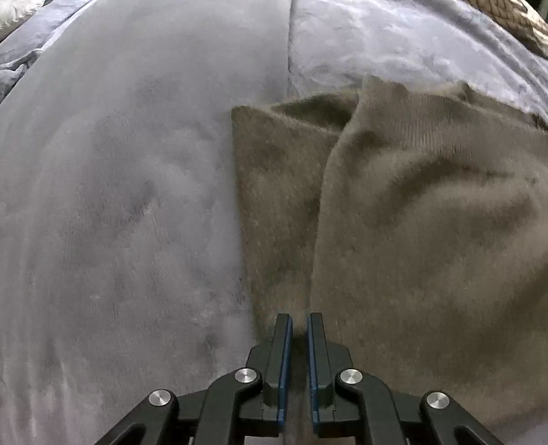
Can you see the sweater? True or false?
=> True.
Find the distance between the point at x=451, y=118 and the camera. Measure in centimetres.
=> About 17.6 cm.
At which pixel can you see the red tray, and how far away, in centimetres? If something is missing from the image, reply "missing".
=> missing
